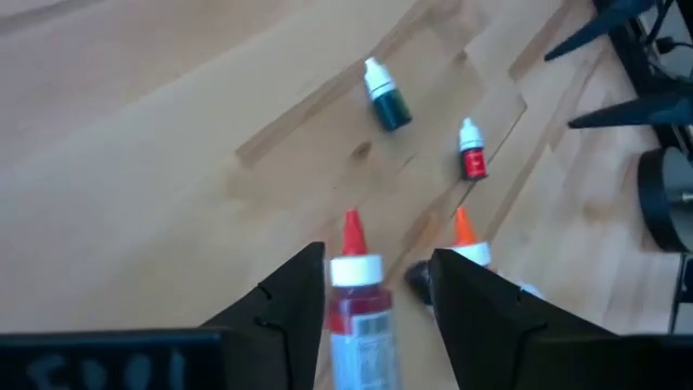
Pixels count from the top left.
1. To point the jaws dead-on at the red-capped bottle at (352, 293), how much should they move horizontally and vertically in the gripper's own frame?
Left 0.9 cm / down 4.5 cm.
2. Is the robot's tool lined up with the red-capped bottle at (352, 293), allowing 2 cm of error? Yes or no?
No.
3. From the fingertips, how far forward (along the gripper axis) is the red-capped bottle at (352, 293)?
4.8 cm.
